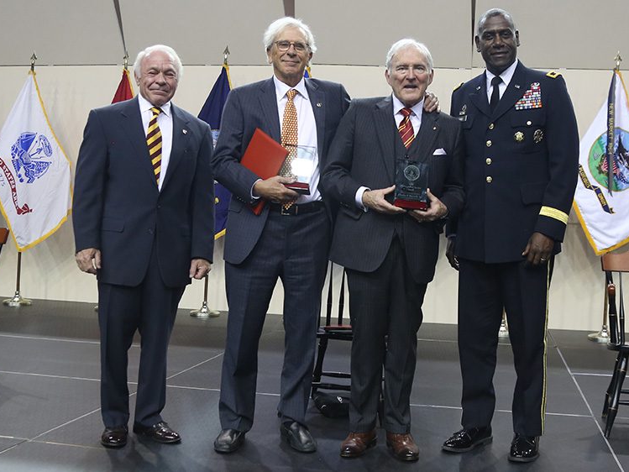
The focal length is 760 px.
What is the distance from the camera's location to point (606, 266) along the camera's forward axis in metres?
3.95

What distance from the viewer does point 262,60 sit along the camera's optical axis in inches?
286

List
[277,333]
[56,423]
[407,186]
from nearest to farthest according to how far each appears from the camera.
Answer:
[407,186], [56,423], [277,333]

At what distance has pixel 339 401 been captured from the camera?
3807 mm

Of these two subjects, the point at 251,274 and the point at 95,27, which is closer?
the point at 251,274

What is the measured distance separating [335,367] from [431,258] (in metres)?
2.20

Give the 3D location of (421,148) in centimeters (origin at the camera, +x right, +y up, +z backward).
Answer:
(43, 35, -306)

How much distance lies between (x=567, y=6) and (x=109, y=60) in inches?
171

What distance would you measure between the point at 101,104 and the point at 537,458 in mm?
5699

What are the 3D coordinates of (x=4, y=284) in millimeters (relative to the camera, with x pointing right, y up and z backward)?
(-3182, -496, -7899)

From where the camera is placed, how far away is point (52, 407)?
12.5ft

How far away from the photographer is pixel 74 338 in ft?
19.2

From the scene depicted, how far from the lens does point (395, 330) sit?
10.1 ft

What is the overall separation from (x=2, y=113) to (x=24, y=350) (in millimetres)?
3429

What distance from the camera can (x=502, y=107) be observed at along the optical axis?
312 centimetres

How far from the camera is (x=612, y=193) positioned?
20.1 feet

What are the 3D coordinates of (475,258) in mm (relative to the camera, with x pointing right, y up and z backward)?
(668, -92, -3149)

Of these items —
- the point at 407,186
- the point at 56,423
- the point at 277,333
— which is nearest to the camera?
the point at 407,186

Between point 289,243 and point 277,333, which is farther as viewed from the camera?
point 277,333

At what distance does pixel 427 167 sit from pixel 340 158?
353mm

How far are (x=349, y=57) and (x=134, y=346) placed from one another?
3335 mm

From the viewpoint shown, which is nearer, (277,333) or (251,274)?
(251,274)

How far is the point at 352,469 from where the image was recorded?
297 centimetres
